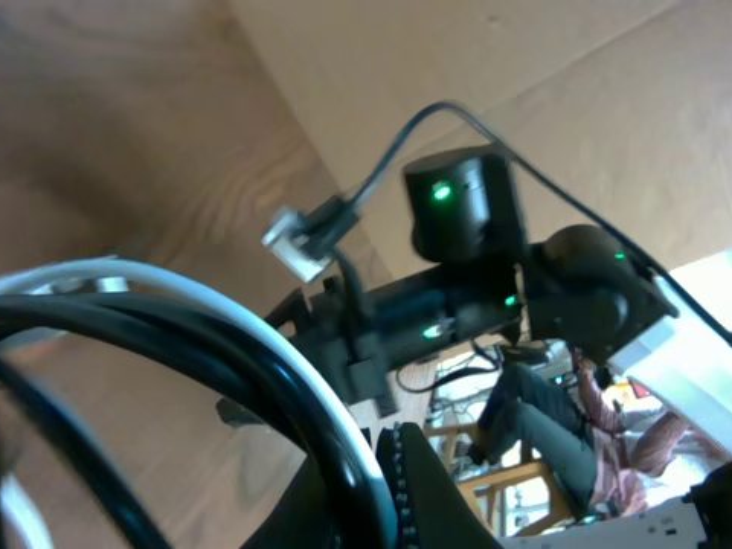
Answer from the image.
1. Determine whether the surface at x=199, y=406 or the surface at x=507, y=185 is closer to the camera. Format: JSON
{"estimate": "surface at x=507, y=185"}
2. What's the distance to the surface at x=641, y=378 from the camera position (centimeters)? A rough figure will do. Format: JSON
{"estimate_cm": 31}
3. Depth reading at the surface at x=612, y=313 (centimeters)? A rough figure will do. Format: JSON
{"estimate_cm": 29}
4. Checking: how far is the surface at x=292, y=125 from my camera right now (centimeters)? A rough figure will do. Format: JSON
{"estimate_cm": 87}
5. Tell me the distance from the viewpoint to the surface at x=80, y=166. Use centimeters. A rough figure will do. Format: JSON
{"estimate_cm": 46}
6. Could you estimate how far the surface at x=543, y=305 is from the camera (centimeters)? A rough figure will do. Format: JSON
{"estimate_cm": 30}
